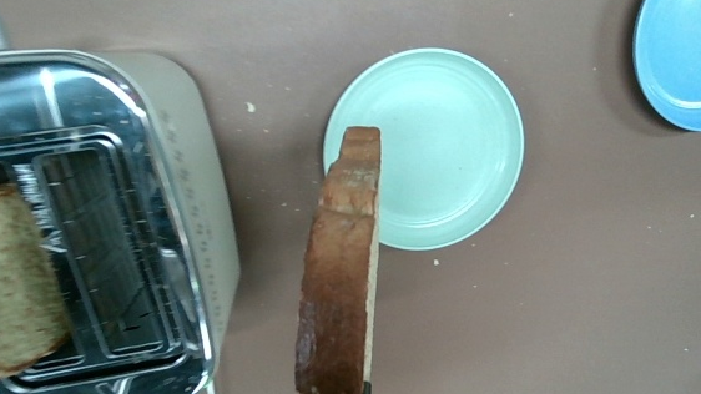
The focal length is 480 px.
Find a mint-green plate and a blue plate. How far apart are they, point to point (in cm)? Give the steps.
Mint-green plate: at (447, 117), depth ≈ 47.9 cm
Blue plate: at (700, 21), depth ≈ 47.9 cm
Offset in the image plane ≈ 27.2 cm
Depth offset = 47.9 − 47.9 = 0.0 cm
Straight-line distance = √(offset in the image plane² + depth offset²) = √(27.2² + 0.0²) = 27.2 cm
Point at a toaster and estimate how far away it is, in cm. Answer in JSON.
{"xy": [101, 136], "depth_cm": 27.7}
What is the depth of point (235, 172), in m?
0.476
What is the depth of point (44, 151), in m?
0.275
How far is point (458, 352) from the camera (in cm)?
58.4
